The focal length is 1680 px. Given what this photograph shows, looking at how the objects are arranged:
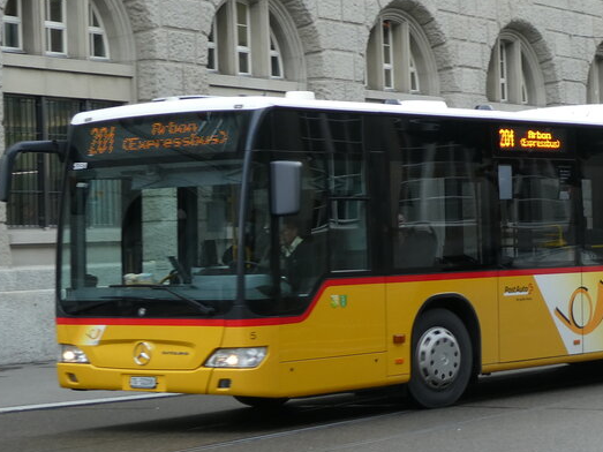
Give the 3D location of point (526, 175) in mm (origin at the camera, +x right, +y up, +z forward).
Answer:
(2145, 477, 15974)

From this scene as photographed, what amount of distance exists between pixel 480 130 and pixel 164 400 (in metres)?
4.56

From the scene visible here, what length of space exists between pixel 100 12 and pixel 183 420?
9752 millimetres

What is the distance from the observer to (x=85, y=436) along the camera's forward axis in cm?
1357

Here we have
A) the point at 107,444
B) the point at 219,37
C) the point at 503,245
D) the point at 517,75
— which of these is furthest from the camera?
the point at 517,75

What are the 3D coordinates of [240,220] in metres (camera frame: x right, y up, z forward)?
(-0.48, 0.04, 13.18)

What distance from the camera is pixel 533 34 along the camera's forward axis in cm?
3236

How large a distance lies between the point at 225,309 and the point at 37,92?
9.62 meters

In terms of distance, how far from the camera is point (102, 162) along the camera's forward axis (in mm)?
14106

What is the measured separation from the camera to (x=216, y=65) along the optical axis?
82.7 feet

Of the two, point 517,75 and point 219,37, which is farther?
point 517,75

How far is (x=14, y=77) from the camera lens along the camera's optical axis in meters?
21.6

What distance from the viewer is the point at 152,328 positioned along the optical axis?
44.1 feet

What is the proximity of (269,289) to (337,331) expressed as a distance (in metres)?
0.85

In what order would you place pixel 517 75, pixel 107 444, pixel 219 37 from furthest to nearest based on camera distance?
pixel 517 75, pixel 219 37, pixel 107 444

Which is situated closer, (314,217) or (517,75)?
(314,217)

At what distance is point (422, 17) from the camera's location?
29.3 metres

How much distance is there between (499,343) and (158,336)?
12.0 feet

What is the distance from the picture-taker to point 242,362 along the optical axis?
1305 cm

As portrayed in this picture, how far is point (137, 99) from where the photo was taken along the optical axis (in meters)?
23.3

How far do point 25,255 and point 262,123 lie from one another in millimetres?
8718

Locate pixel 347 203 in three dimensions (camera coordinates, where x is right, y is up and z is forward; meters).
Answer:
(0.38, 0.19, 14.02)
